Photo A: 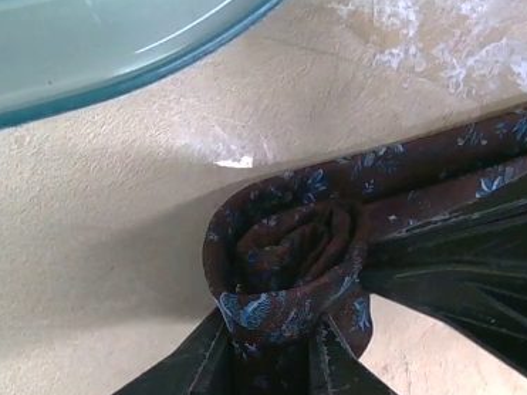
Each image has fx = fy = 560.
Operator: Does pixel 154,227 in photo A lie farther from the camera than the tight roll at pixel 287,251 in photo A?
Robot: yes
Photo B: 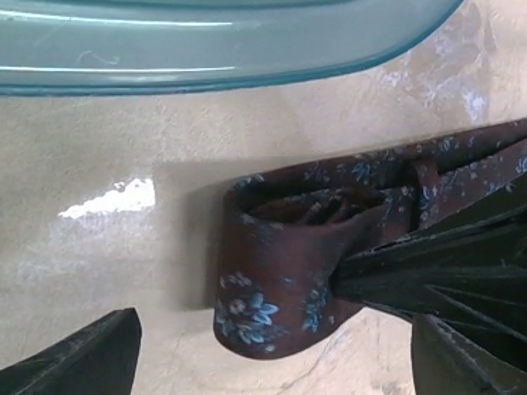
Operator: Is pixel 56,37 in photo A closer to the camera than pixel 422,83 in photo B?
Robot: yes
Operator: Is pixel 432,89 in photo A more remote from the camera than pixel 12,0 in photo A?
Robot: yes
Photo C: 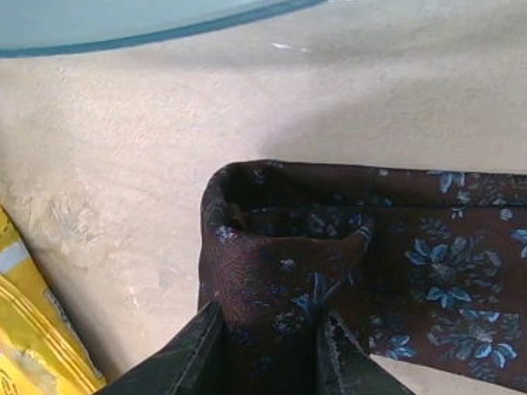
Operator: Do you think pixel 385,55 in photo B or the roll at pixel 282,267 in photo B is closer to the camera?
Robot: pixel 385,55 in photo B
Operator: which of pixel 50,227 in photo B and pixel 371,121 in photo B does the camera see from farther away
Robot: pixel 371,121 in photo B
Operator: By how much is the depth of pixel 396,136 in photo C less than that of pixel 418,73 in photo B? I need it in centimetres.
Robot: 9.0
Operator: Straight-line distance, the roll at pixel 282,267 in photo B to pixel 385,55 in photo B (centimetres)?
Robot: 8.3
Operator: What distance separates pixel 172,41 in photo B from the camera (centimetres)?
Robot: 10.6
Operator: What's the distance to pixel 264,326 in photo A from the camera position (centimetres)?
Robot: 11.3
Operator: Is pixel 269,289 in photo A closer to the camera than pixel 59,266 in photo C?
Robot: yes
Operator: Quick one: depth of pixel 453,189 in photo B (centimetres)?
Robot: 28.1
